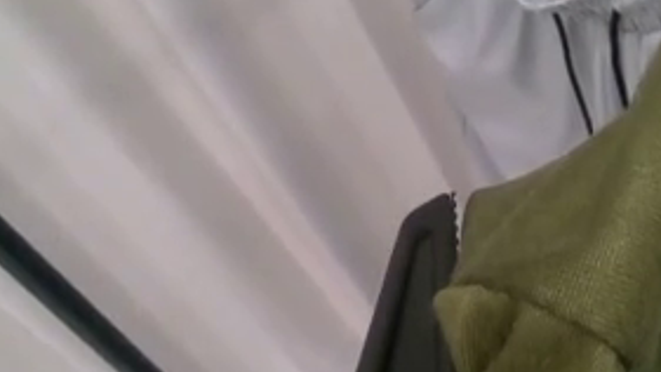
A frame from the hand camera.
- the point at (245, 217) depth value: 4.1 ft
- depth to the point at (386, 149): 4.2 ft
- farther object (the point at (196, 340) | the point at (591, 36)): The point at (196, 340)
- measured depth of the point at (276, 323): 4.5 ft
